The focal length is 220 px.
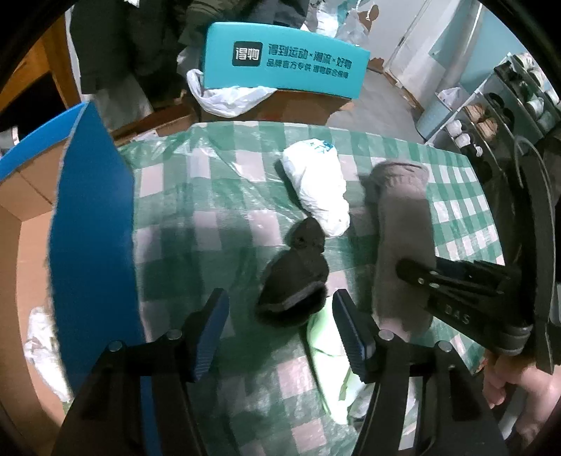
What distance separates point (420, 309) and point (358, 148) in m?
0.20

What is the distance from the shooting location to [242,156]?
0.669 ft

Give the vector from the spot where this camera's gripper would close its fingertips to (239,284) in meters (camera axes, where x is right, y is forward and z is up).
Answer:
(-0.031, 0.034, -0.003)

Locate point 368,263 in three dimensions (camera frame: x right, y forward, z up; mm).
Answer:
(96, 217, -29)

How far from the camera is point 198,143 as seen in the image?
7.45 inches

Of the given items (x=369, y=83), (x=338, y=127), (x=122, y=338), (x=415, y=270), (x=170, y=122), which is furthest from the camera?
(x=369, y=83)

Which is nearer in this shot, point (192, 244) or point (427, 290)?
point (427, 290)

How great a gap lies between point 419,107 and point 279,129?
1614mm

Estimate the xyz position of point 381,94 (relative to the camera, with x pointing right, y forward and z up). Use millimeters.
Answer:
(676, 1078, 939)

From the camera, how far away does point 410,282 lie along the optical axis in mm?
149

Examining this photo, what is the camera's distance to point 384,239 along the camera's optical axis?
18.2 cm

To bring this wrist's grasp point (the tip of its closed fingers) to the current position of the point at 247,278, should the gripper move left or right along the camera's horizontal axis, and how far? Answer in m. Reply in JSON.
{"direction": "left", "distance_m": 0.025}

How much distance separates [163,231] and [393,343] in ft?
0.59

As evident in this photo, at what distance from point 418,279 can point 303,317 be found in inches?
3.74

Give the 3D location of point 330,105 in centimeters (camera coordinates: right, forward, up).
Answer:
(12.4, 44.4, 31.8)

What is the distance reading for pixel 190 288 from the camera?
152mm

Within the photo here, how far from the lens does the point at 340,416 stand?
0.465ft

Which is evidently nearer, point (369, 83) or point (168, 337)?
point (168, 337)

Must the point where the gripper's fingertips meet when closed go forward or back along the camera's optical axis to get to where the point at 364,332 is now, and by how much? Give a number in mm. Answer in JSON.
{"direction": "back", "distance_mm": 55}

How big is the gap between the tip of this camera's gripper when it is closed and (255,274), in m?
0.05

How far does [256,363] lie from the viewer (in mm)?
147

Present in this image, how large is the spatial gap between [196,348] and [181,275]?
0.10 meters

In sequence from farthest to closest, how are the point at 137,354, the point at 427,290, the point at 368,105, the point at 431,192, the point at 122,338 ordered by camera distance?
1. the point at 368,105
2. the point at 431,192
3. the point at 427,290
4. the point at 122,338
5. the point at 137,354

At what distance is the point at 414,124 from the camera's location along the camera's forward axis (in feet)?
3.41

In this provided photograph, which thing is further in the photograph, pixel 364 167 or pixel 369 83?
pixel 369 83

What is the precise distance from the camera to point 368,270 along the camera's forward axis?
8.42 inches

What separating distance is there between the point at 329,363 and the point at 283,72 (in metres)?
0.45
